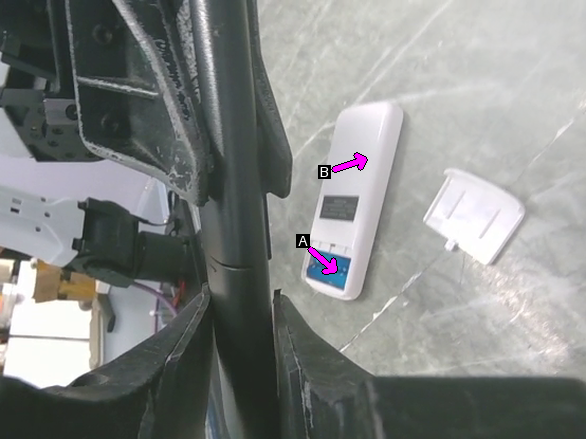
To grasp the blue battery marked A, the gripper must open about 0.8 inches.
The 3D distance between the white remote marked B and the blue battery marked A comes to 3.0 inches.
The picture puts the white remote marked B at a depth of 10.8 inches.
